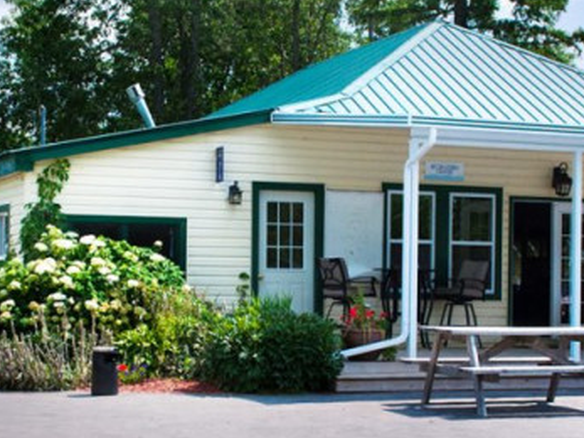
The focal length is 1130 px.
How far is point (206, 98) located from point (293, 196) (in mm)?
19693

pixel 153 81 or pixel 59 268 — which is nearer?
pixel 59 268

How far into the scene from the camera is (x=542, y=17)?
3310cm

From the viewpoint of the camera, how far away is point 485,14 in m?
32.6

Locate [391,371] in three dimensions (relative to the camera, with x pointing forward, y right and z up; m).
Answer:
(12.95, 1.13, -1.74)

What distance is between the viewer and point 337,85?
56.1ft

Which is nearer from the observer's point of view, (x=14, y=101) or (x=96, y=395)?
(x=96, y=395)

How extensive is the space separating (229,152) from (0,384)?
459 cm

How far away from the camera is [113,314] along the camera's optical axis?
44.1ft

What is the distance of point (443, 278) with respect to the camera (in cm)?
1630

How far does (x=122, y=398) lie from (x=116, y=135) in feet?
13.1

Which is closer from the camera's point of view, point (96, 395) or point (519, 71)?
point (96, 395)

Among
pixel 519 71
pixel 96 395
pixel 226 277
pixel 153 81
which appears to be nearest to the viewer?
pixel 96 395

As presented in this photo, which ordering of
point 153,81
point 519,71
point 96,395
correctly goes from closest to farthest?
point 96,395
point 519,71
point 153,81

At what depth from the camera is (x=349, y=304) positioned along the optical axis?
14.8 m

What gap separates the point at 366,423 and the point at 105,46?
2626 cm

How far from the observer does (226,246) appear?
1514 cm

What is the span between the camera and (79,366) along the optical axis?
12.5 meters

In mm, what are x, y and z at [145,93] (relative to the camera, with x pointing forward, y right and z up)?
(34041, -4402, 3759)

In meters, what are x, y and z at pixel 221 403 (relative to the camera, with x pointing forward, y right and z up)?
(11.16, -0.70, -1.83)

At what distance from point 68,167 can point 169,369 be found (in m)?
3.02

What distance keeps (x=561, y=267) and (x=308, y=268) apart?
4114 millimetres

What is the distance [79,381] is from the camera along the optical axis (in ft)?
40.6
